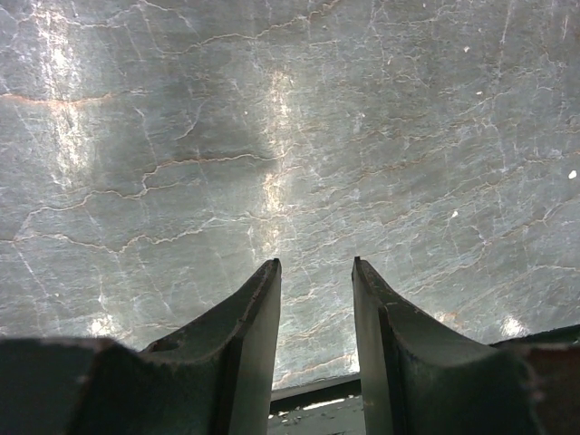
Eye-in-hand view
Report the depth value at the spot at x=23, y=94.
A: 3.4 in
B: 10.4 in
C: 18.2 in
D: 5.9 in
D
Work out whether the spot at x=453, y=62 or the spot at x=399, y=367 is the more distant one.
A: the spot at x=399, y=367
B: the spot at x=453, y=62
B
Determine whether the spot at x=285, y=255 or the spot at x=469, y=247 is closer to the camera.
A: the spot at x=285, y=255
B: the spot at x=469, y=247
A
How far is the spot at x=285, y=255 to the spot at x=546, y=251?
A: 18.5 in
B: 8.3 in
C: 12.4 in
D: 27.5 in
B
What is the distance between the camera and the spot at x=546, y=251?
A: 22.9 in
B: 2.7 in
C: 11.2 in
D: 5.5 in
C
